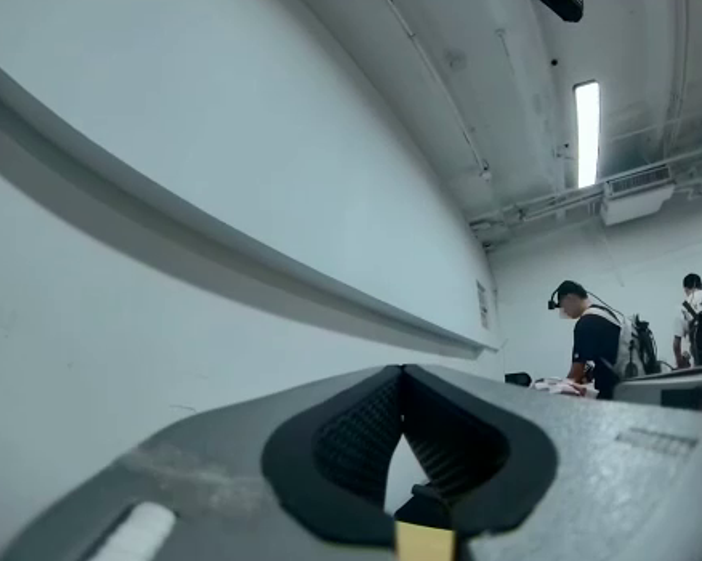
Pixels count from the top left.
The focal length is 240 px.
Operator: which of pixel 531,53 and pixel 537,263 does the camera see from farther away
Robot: pixel 537,263
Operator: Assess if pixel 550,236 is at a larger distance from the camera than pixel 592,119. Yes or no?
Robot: yes
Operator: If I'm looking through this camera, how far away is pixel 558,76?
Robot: 3.9 feet
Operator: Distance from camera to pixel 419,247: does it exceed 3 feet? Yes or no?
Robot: yes
